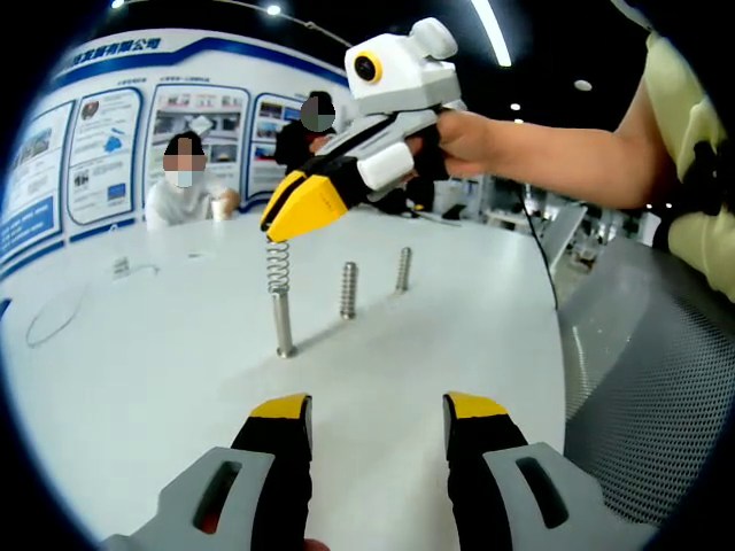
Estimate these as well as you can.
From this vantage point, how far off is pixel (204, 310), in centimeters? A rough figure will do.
23 cm.

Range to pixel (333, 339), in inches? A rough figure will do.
8 in.

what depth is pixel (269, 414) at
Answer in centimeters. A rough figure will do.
8 cm.

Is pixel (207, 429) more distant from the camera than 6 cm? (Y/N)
Y.

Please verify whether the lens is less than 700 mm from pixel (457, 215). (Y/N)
N.

